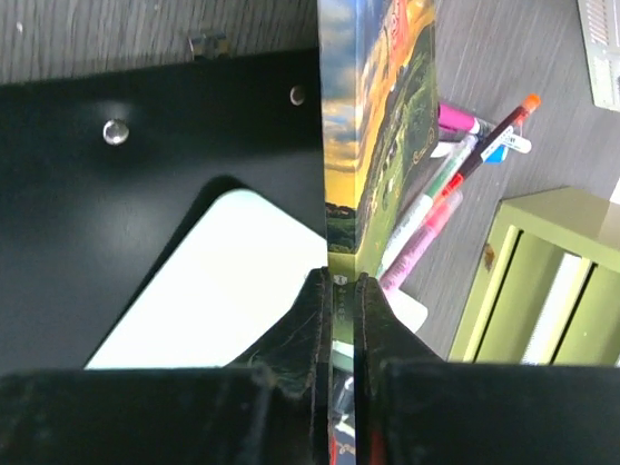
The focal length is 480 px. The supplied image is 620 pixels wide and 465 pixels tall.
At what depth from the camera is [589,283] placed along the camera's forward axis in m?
0.345

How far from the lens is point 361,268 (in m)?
0.140

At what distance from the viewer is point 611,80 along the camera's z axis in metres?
0.385

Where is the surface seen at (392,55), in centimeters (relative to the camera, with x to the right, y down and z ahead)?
(2.4, -5.2, 13.8)

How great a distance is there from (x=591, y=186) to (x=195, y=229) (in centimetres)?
49.8

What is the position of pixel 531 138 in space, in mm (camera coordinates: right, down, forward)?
(178, -76, 370)

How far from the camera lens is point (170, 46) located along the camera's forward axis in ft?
0.542

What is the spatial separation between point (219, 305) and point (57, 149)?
94 mm

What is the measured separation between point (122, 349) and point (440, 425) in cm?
18.7

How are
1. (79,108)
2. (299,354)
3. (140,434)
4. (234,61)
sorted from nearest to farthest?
(140,434), (299,354), (79,108), (234,61)

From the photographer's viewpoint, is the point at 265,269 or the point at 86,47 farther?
the point at 265,269

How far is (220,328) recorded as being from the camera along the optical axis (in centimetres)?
22.4

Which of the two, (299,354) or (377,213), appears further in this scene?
(377,213)

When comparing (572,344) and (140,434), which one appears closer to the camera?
(140,434)

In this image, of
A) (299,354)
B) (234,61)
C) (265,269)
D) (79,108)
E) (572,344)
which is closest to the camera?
(299,354)

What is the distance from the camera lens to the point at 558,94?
0.370 metres

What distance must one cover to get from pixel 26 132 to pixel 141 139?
0.033 m

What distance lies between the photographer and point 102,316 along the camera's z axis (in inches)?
7.35

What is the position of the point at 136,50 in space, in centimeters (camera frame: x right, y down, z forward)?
(-5.6, -5.9, 15.9)

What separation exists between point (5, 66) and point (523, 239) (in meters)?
0.355

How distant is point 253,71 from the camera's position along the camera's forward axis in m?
0.178

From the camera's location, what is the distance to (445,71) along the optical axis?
0.872 feet

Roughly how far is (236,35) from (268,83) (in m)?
0.021
